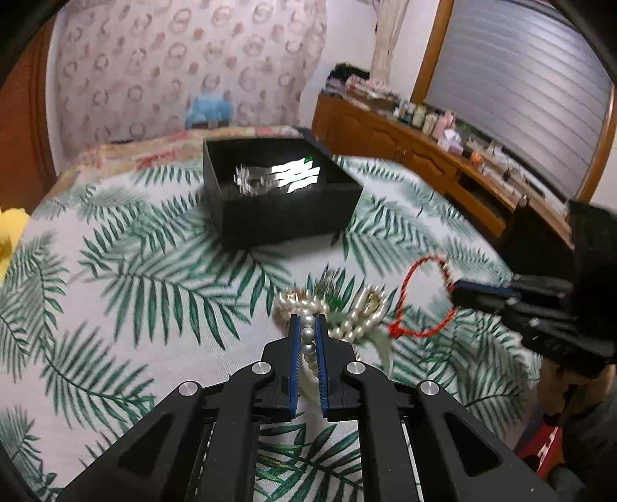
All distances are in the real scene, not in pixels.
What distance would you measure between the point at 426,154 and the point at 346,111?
0.83m

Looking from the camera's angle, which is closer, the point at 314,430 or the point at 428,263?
the point at 314,430

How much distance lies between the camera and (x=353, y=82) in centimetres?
142.2

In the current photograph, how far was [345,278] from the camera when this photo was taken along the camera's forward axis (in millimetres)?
204

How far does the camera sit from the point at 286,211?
0.19 metres

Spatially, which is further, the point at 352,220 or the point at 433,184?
the point at 433,184

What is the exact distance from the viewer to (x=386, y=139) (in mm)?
1366

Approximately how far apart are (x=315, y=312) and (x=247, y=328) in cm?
4.8

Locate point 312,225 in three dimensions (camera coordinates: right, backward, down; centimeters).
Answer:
(0.3, -21.5, -3.4)

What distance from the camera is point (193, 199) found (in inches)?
9.20

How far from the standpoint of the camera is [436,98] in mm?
1337

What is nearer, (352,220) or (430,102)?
(352,220)

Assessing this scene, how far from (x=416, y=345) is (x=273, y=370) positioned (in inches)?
5.57

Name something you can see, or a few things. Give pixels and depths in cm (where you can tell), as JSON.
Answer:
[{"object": "pearl necklace", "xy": [308, 340]}, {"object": "red cord bracelet", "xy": [418, 295]}, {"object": "wooden sideboard", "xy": [424, 154], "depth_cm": 116.5}, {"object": "open black box", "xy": [269, 216], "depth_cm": 18.2}]

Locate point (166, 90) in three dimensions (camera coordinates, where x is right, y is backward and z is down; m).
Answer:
(-1.111, -1.236, -1.346)

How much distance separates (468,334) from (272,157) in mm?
296

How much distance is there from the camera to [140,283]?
153 millimetres

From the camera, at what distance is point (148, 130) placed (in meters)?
1.39
